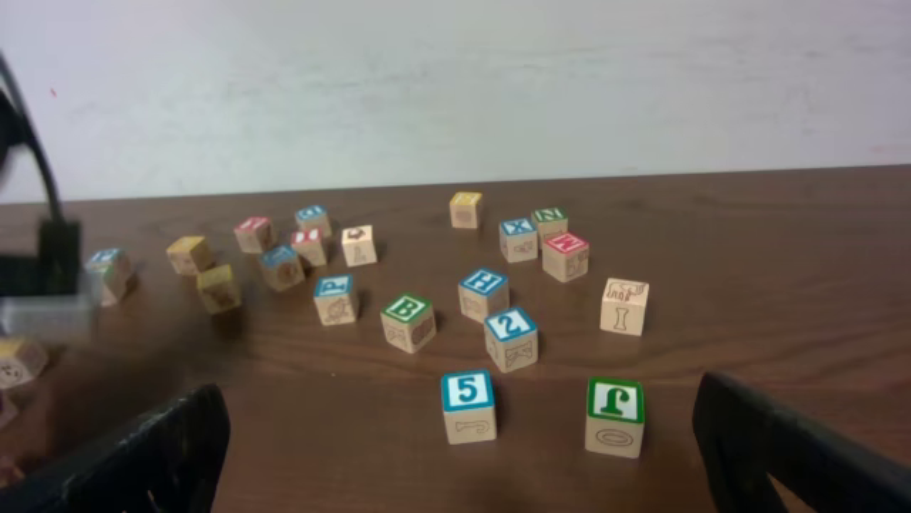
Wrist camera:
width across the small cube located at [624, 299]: 3 cm.
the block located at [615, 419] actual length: 4 cm.
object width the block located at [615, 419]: 3 cm.
